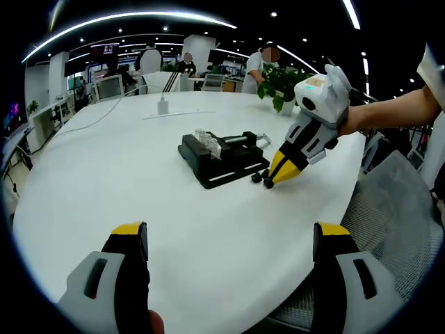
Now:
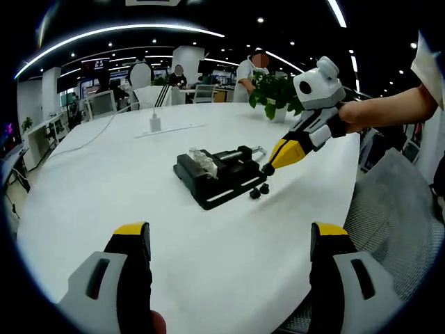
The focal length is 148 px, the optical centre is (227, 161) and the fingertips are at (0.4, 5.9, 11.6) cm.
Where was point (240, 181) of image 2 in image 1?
[243, 165]
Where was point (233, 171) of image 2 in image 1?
[237, 154]
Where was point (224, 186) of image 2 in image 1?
[227, 168]
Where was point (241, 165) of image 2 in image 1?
[245, 149]
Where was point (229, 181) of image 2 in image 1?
[232, 164]
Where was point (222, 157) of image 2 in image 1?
[226, 140]
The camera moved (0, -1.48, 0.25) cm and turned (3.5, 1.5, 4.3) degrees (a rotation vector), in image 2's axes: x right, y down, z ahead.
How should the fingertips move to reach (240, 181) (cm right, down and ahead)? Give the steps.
Same point in image 1: (243, 165)
Lens distortion: small
With the camera's turn undone = (243, 165) rotated by (-3.5, -1.5, -4.3) degrees = (240, 173)
Shift in y = 173 - 181 = -8 px, too small to triangulate
Depth ≈ 27.4 cm
Right of the camera = (x - centre x) · depth / focal length = (240 - 227) · 27.4 / 148 = 2.4 cm
Down from the camera = (y - centre y) · depth / focal length = (181 - 161) · 27.4 / 148 = 3.7 cm
Offset = (right, down, depth) - fingertips = (2.4, 3.7, 27.4) - (0.4, 5.9, 11.6) = (2.0, -2.2, 15.8) cm
Between the fingers? no
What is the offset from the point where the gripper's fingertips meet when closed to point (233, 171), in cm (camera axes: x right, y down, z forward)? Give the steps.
Same point in image 1: (237, 154)
Lens distortion: small
With the camera's turn undone = (237, 154) rotated by (-3.5, -1.5, -4.3) degrees = (233, 162)
Shift in y = 162 - 171 = -9 px, too small to triangulate
Depth ≈ 26.5 cm
Right of the camera = (x - centre x) · depth / focal length = (233 - 227) · 26.5 / 148 = 1.1 cm
Down from the camera = (y - centre y) · depth / focal length = (171 - 161) · 26.5 / 148 = 1.8 cm
Offset = (right, down, depth) - fingertips = (1.1, 1.8, 26.5) - (0.4, 5.9, 11.6) = (0.7, -4.1, 14.9) cm
Between the fingers? no
